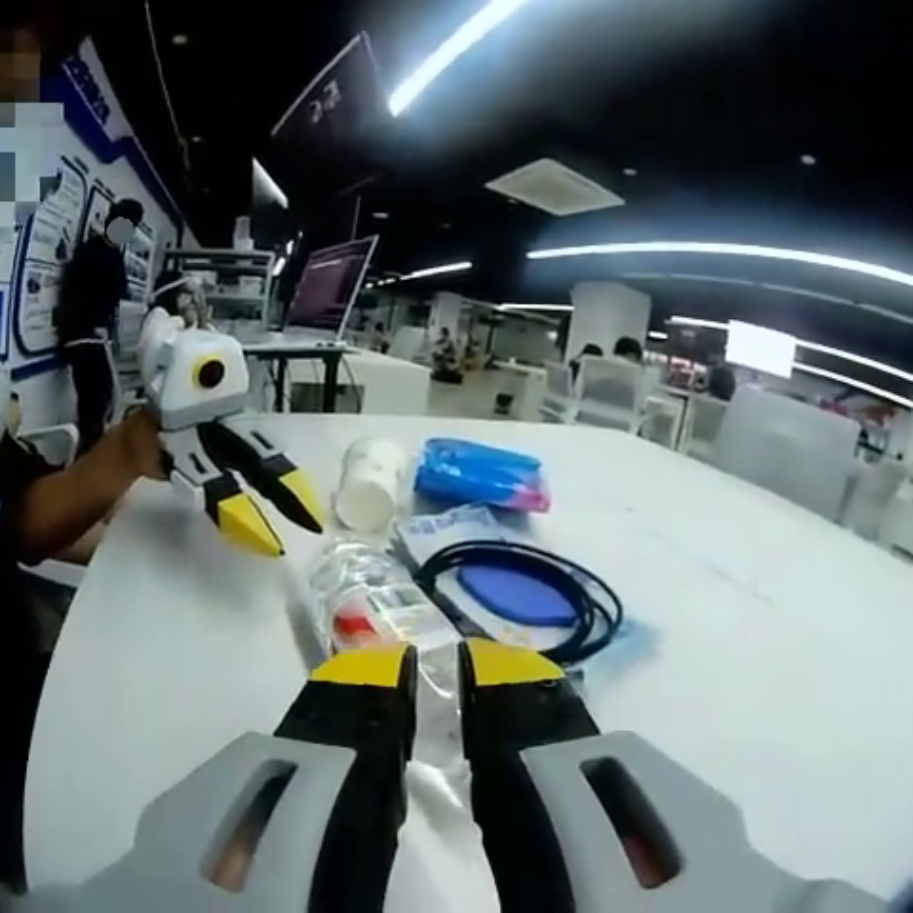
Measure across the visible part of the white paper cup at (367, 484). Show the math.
True span ≈ 5.5 cm
Opposite edges: (341, 478), (404, 493)
Span in pixels = √((404 - 341)² + (493 - 478)²) = 65 px
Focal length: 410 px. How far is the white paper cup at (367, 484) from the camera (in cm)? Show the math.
Distance = focal length · true span / span in pixels = 410 · 5.5 / 65 = 34.7 cm
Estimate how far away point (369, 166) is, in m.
0.67
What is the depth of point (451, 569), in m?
0.29
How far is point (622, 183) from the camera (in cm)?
253.9
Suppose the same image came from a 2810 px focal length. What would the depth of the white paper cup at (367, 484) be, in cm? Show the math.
Distance = focal length · true span / span in pixels = 2810 · 5.5 / 65 = 237.8 cm
